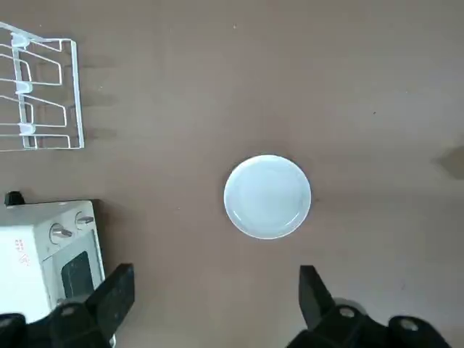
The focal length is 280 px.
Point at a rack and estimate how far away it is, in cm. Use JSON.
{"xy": [26, 132], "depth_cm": 47.2}
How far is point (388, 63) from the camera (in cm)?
56.2
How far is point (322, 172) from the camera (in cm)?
60.7
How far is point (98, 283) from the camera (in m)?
0.64
